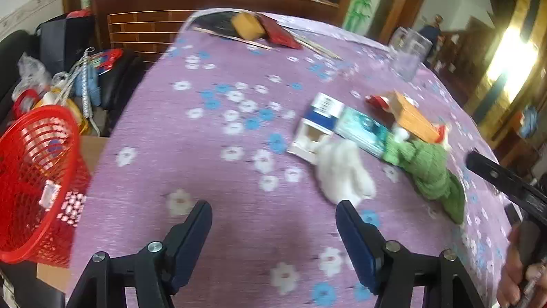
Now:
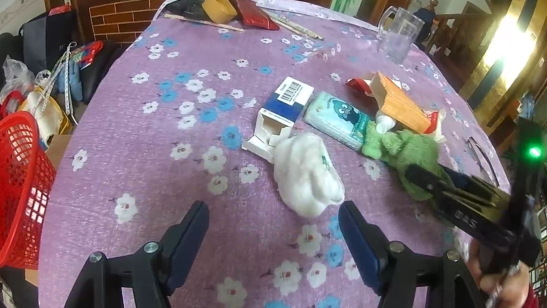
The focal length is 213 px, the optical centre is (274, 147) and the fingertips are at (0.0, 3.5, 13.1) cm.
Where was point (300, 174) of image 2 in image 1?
[343, 173]
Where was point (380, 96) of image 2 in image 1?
[397, 111]
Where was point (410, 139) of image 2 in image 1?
[422, 147]
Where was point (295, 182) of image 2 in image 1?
[339, 179]
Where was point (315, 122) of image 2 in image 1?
[344, 133]
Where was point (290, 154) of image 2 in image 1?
[333, 156]
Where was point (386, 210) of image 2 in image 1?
[404, 207]
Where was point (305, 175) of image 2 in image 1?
[347, 173]
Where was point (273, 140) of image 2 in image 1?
[313, 146]
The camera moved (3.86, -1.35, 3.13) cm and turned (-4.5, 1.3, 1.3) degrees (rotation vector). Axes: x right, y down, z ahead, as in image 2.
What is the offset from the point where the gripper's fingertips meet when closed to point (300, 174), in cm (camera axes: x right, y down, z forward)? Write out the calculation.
Same point in image 1: (343, 173)
Lens distortion: too large to triangulate
Depth ≈ 15.2 cm
Right of the camera = (x - centre x) × depth / focal length = (300 - 274) × 15.2 / 213 = 1.9 cm
Down from the camera = (y - centre y) × depth / focal length = (174 - 147) × 15.2 / 213 = 1.9 cm
From the fingertips = (right, down, depth) - fingertips = (1.9, 1.9, 15.2) - (0.0, 3.5, 13.1) = (1.9, -1.6, 2.1) cm
Would closing now pinch that exact spot? no
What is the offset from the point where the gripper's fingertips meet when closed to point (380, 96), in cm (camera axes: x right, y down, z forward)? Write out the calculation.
Same point in image 1: (397, 111)
Lens distortion: too large to triangulate
Depth ≈ 22.9 cm
Right of the camera ≈ 12.9 cm
Down from the camera ≈ -6.1 cm
From the fingertips = (right, down, depth) - fingertips = (12.9, -6.1, 22.9) - (0.0, 3.5, 13.1) = (12.9, -9.6, 9.8) cm
Would closing now pinch that exact spot? no
